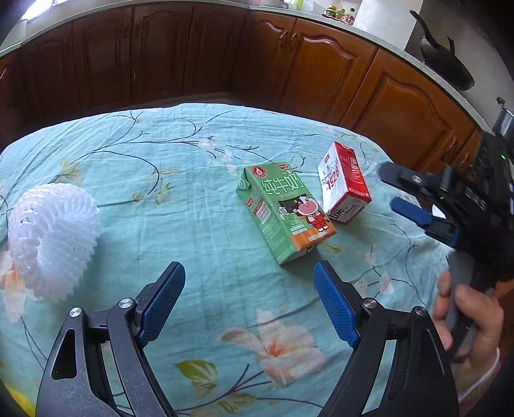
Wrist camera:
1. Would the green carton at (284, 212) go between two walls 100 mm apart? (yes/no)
Yes
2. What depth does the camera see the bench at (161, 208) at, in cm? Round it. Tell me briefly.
The bench at (161, 208) sits 16 cm from the camera.
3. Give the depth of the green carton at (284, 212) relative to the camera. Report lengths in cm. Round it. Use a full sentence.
The green carton at (284, 212) has a depth from the camera of 15 cm.
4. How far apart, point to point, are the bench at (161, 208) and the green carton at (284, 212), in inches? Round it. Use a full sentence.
In the real scene, the bench at (161, 208) and the green carton at (284, 212) are separated by 4 in, point to point.
